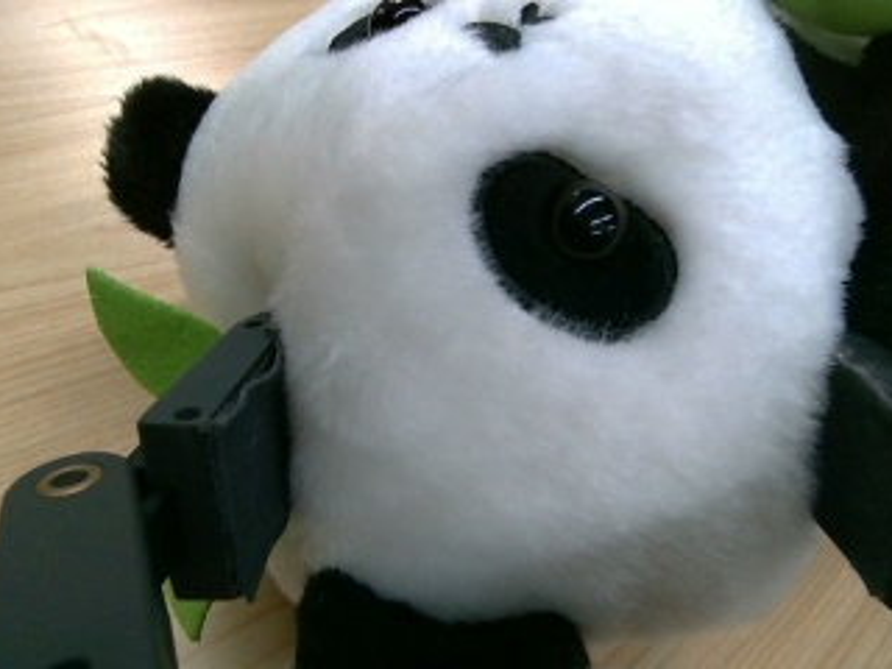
If a tool must reach the glossy black eye at (581, 257) from the side facing the green felt leaf at (157, 338), is that right or left, from the camera's view?
A) right
B) left
Answer: B
If someone denied that the plush at (564, 210) is nearer the camera than the green felt leaf at (157, 338), would they be wrong or right?
A) wrong
B) right
Answer: A
In the camera image, the glossy black eye at (581, 257) is present on which side of the green felt leaf at (157, 338): right or left?
A) right
B) left
Answer: A
